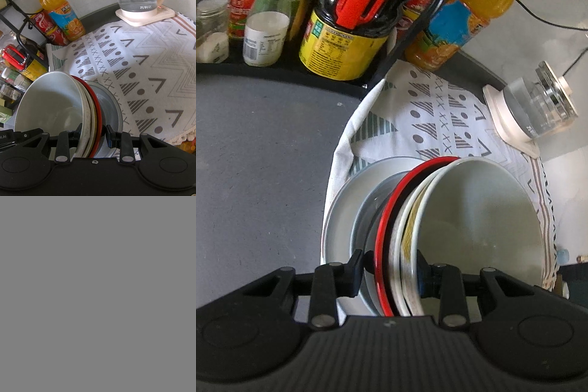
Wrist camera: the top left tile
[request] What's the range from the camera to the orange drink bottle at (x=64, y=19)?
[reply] Around 12.3 inches
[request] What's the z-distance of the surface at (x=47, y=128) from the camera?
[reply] Around 7.3 inches
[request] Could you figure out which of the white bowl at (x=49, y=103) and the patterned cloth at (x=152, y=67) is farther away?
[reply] The patterned cloth
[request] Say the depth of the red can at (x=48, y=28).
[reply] Around 13.3 inches
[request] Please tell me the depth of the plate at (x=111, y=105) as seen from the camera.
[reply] Around 8.3 inches
